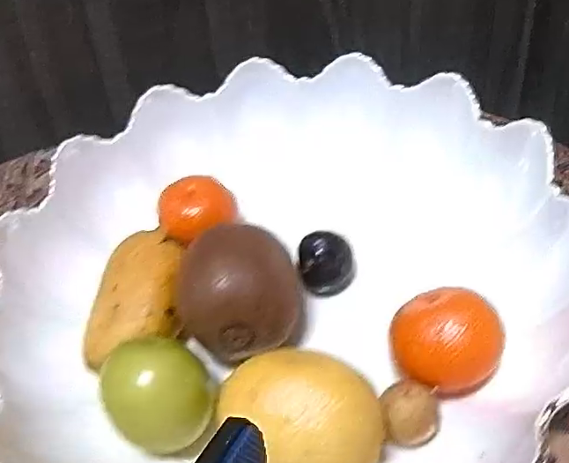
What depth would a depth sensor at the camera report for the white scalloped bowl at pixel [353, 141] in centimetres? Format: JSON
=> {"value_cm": 31.5}
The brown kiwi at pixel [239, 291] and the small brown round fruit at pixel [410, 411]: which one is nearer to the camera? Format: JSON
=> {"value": "small brown round fruit"}
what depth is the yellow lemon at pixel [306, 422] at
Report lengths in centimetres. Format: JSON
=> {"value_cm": 16.7}
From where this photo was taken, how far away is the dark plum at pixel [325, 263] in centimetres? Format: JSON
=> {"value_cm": 25.9}
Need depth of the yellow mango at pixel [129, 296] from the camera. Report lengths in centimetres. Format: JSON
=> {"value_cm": 24.1}
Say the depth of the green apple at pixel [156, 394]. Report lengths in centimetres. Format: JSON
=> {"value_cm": 19.5}
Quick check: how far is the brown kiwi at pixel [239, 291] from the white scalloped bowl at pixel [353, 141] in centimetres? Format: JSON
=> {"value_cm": 13.5}
